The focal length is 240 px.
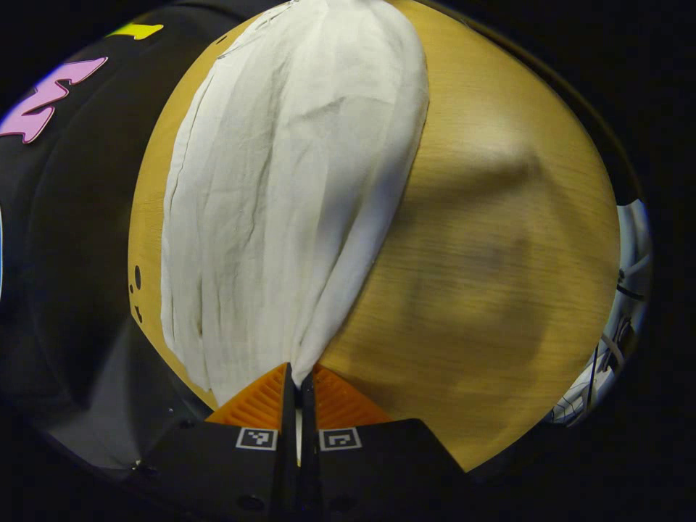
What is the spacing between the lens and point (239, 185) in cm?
15.2

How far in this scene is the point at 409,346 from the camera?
10.7cm

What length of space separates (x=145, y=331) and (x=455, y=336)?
56.5 centimetres

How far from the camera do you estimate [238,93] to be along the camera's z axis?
0.15 metres

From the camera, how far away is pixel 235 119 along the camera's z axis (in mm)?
148

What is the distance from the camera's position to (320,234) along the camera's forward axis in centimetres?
12.2

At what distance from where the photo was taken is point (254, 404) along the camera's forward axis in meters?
0.08

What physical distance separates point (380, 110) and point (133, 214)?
59.4 centimetres

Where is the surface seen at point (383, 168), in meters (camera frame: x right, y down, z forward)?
(0.019, -0.050, 0.104)

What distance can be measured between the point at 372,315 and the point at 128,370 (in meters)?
0.68

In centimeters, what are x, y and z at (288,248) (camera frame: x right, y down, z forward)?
(-3.6, -0.9, 13.5)

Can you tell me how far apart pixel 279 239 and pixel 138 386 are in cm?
65.6

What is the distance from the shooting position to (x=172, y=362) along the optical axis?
0.26m

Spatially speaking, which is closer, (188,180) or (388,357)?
(388,357)

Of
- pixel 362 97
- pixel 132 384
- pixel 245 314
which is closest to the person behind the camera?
pixel 362 97

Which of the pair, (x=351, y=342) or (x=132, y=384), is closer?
(x=351, y=342)

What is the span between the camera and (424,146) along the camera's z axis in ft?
0.32

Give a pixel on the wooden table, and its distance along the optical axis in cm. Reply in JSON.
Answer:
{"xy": [490, 254], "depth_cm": 8.9}
